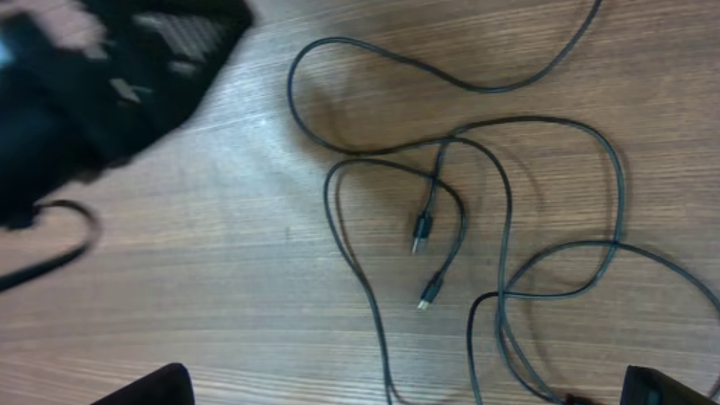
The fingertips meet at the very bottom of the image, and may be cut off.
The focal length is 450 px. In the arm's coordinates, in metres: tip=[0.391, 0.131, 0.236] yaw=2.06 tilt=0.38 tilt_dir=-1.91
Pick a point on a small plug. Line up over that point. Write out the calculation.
Small plug: pixel (426, 221)
Going straight down, the gripper lands at: (504, 223)
Error right in the picture ≈ -0.058 m
Error up in the picture ≈ -0.001 m
Picture right, in the arm's axes = (cos(yaw), sin(yaw)) = (cos(2.06), sin(2.06)) = (-0.470, 0.883)
Picture up, in the arm's axes = (-sin(yaw), cos(yaw)) = (-0.883, -0.470)
Move = error right · picture right + error up · picture up = -0.058 · (-0.470, 0.883) + (-0.001) · (-0.883, -0.470) = (0.028, -0.051) m
Goal = tip + move = (0.391, 0.131) + (0.028, -0.051) = (0.419, 0.080) m
Distance to move = √(0.028² + (-0.051)²) = 0.058 m
Lined up before moving (within 0.02 m)? 0.058 ≥ 0.02, so no
